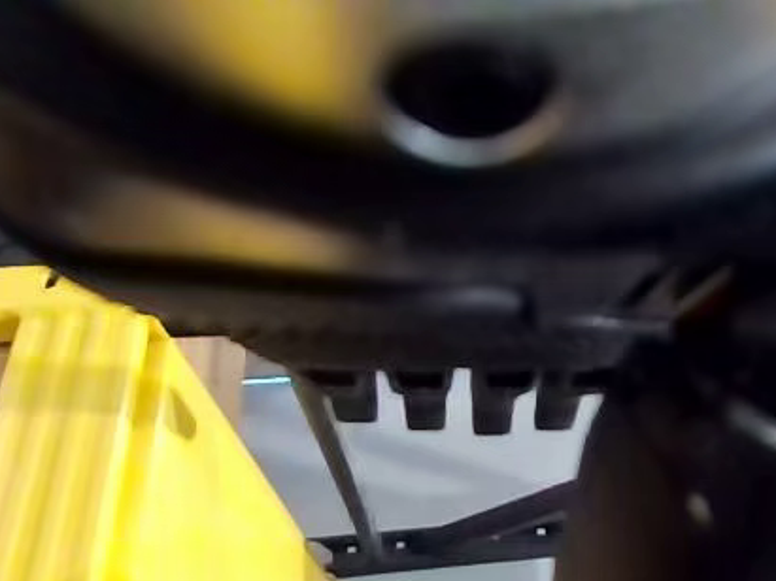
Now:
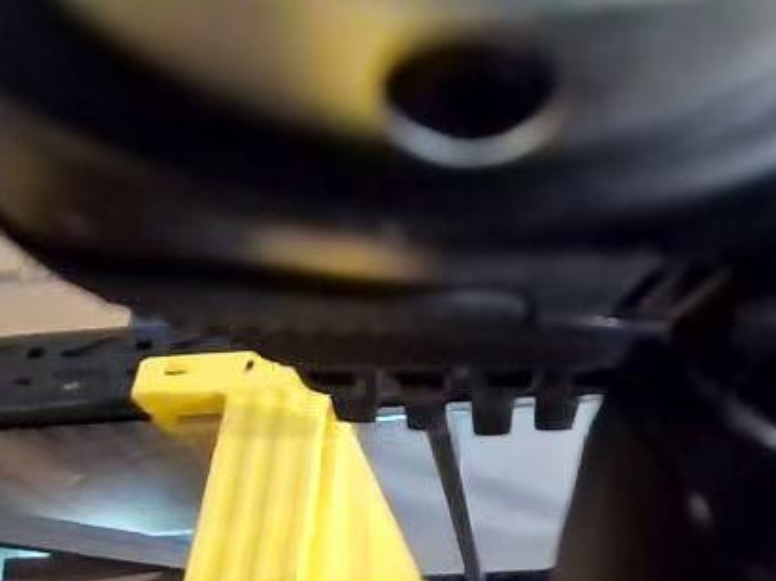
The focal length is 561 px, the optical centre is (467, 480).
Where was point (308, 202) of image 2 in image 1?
on the gripper
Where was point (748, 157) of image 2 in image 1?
moved
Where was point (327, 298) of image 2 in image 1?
on the gripper
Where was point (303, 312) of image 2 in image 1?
on the gripper
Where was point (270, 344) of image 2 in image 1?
on the gripper
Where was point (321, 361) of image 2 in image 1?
on the gripper
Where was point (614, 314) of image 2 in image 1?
on the gripper
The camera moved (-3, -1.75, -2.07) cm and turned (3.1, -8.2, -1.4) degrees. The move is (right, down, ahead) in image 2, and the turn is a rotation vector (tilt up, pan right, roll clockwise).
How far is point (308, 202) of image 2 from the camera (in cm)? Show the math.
Same point in image 1: it moves with the camera, so can't triangulate
Depth ~ 4.5 cm
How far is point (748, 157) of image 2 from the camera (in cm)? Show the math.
Same point in image 1: it moved, so can't triangulate
Depth ~ 4.3 cm
